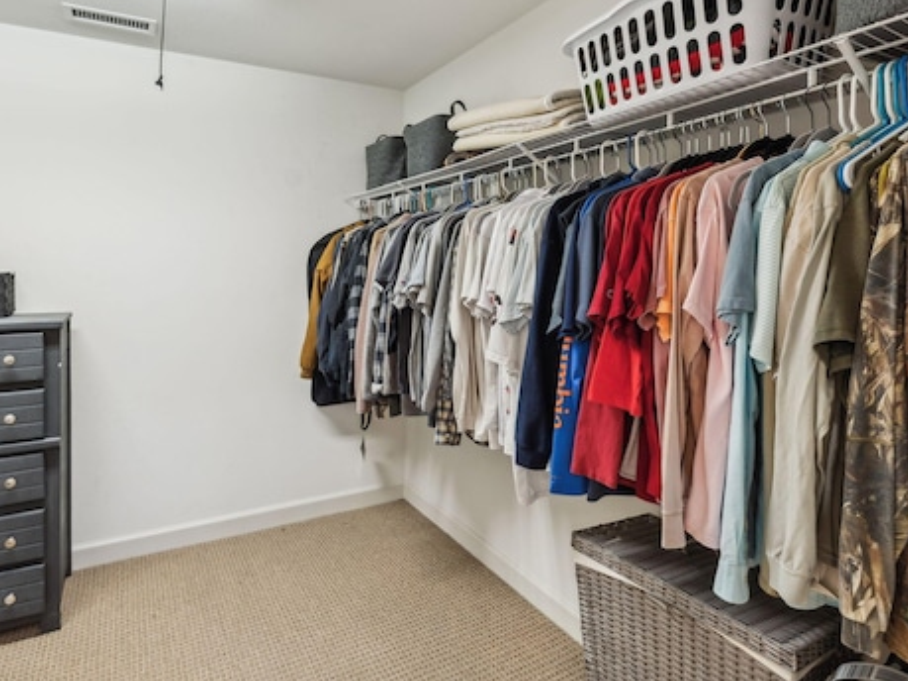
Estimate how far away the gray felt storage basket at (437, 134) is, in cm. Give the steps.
Opposite edges: (462, 100), (407, 176)
Physical span ≈ 39.3 cm
Span in pixels = sqrt((462 - 407)^2 + (176 - 100)^2) = 94 px
Focal length ≈ 550 px
Distance from the camera = focal length * physical span / span in pixels = 550 * 39.3 / 94 = 229.9 cm
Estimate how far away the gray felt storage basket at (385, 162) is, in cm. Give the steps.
Opposite edges: (383, 135), (383, 186)
Physical span ≈ 25.3 cm
Span in pixels = 186 - 135 = 51 px
Distance from the camera = focal length * physical span / span in pixels = 550 * 25.3 / 51 = 272.8 cm
